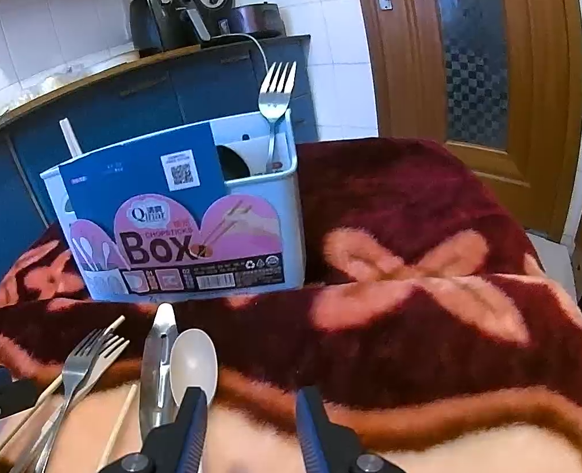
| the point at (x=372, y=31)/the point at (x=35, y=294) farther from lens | The point at (x=372, y=31) |
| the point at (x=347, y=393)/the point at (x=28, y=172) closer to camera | The point at (x=347, y=393) |
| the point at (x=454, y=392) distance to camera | 153 mm |
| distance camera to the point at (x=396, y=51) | 1220 mm |
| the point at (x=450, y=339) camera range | 181 mm |
